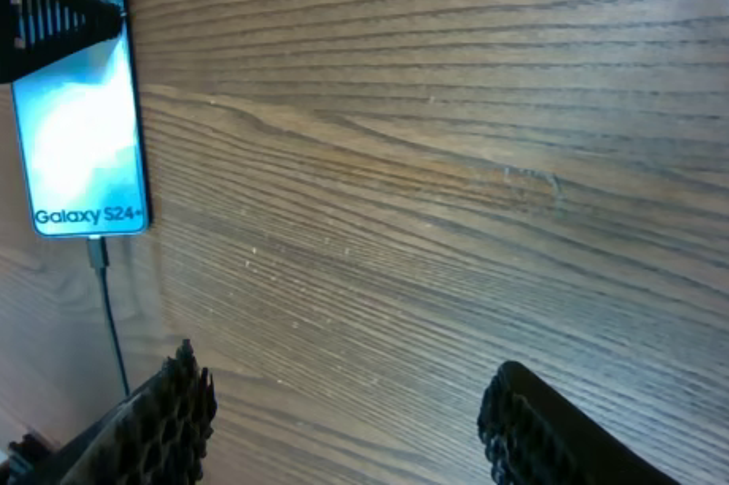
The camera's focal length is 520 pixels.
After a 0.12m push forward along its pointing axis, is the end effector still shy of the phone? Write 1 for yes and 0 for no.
1
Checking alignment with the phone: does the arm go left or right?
left
